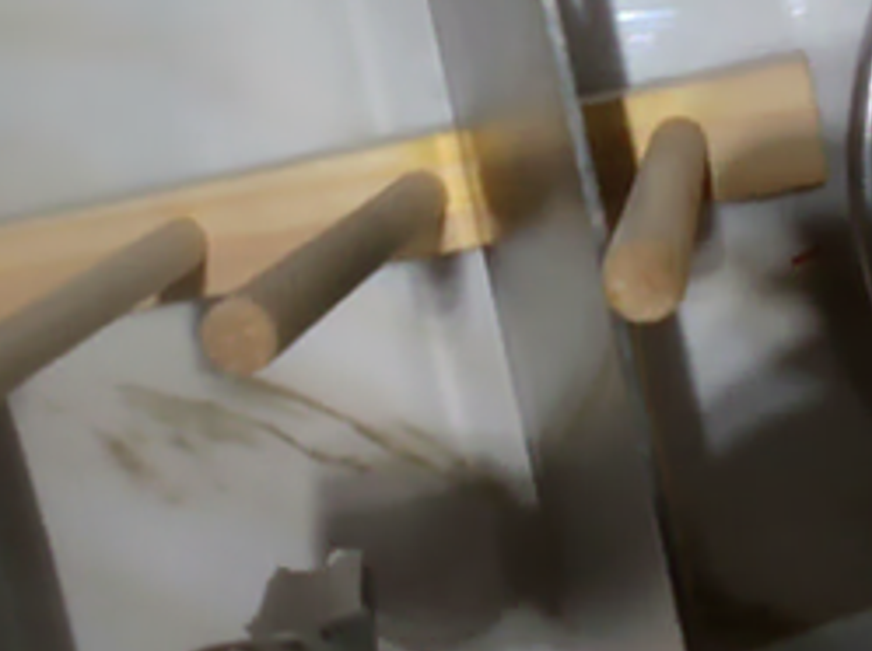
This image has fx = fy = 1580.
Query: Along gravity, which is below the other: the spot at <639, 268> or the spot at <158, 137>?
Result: spot at <158, 137>
